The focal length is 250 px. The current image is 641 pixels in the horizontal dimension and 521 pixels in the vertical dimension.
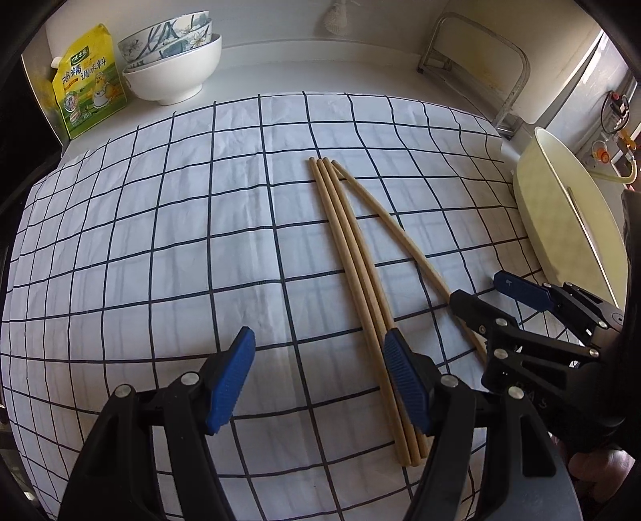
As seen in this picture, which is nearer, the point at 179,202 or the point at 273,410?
the point at 273,410

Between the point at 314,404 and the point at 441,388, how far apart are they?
0.079m

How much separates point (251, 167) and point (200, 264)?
0.090 m

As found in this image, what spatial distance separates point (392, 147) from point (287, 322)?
191 mm

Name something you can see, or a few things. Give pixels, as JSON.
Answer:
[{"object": "yellow pouch", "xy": [88, 80]}]

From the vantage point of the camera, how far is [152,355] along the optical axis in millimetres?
121

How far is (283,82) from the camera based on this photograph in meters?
0.259

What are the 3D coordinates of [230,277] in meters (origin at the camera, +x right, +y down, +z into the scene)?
(-0.055, 0.006, 0.146)

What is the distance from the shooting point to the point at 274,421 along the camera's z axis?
117mm

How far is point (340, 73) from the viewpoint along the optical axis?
286mm

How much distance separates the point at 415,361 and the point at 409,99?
0.280 meters

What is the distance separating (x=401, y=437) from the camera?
116 mm

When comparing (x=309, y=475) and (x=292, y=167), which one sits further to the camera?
(x=292, y=167)

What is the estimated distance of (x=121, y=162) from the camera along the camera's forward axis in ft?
0.565

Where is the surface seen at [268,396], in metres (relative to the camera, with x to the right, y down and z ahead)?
(-0.029, 0.072, 0.122)

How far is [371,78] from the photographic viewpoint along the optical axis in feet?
0.959

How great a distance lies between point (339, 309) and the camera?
0.485 feet
